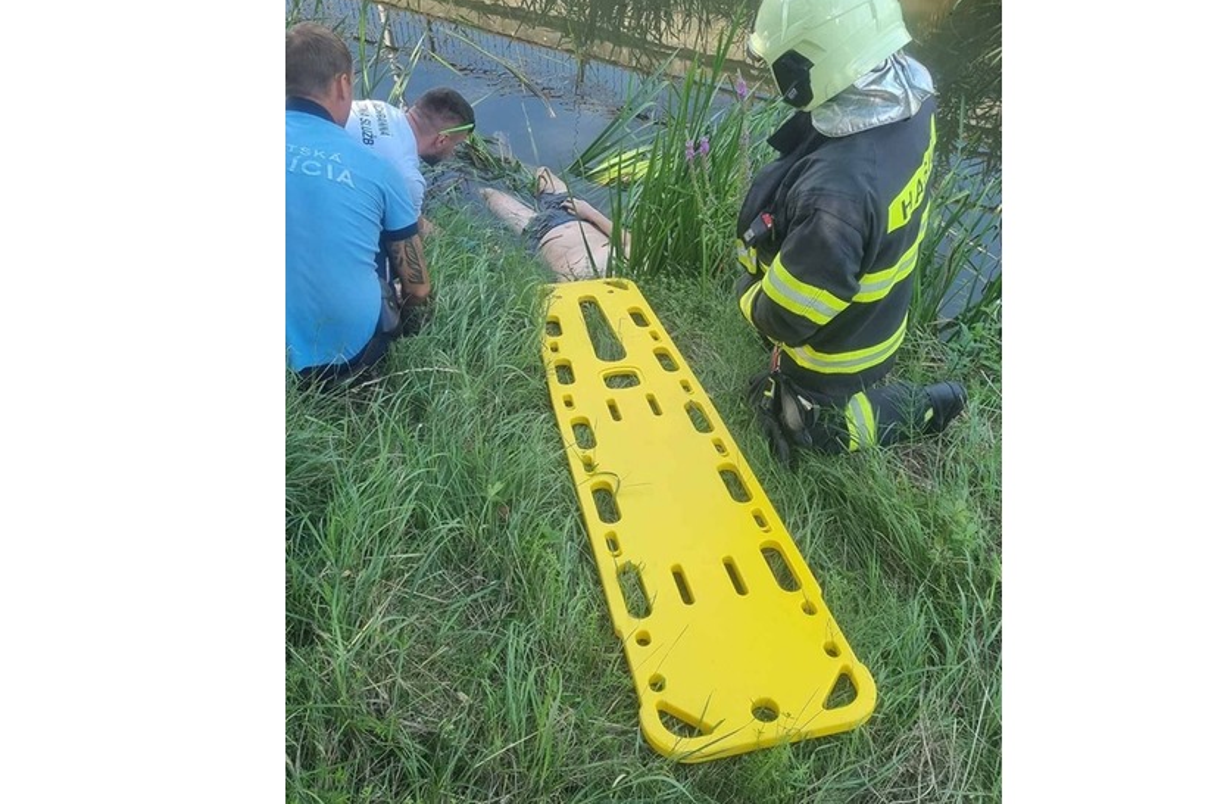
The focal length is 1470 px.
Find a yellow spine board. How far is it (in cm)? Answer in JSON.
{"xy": [689, 544], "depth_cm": 337.0}
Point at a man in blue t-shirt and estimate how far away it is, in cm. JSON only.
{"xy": [343, 223], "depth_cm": 342.5}
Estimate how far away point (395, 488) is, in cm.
334.6
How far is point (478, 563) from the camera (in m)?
3.303
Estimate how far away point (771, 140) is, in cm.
358.6
